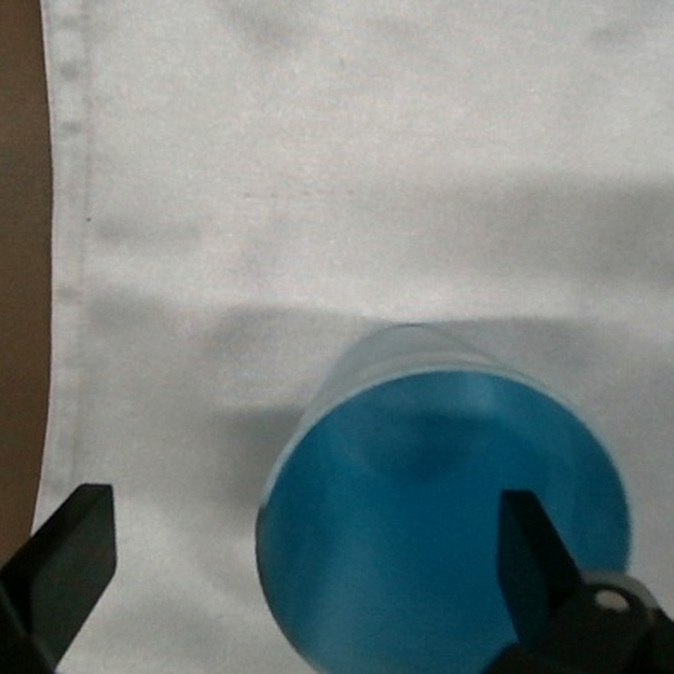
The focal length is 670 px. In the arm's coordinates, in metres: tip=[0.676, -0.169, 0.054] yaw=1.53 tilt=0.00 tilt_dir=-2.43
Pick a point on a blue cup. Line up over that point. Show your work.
Blue cup: pixel (375, 526)
Spot straight below the gripper: (313, 477)
Gap right in the image: about 0.018 m
Gap up in the image: about -0.014 m
Image right, in the arm's axes = (cos(yaw), sin(yaw)) = (cos(1.53), sin(1.53)) = (0.041, 0.999)
Image up, in the arm's axes = (-sin(yaw), cos(yaw)) = (-0.999, 0.041)
Move = gap right * image right + gap up * image up = 0.018 * (0.041, 0.999) + (-0.014) * (-0.999, 0.041) = (0.015, 0.017) m
Target = tip + move = (0.676, -0.169) + (0.015, 0.017) = (0.691, -0.152) m
Length of the move = sqrt(0.015^2 + 0.017^2) = 0.023 m
Lined up to begin with (within 0.02 m)? 0.023 >= 0.02, so no
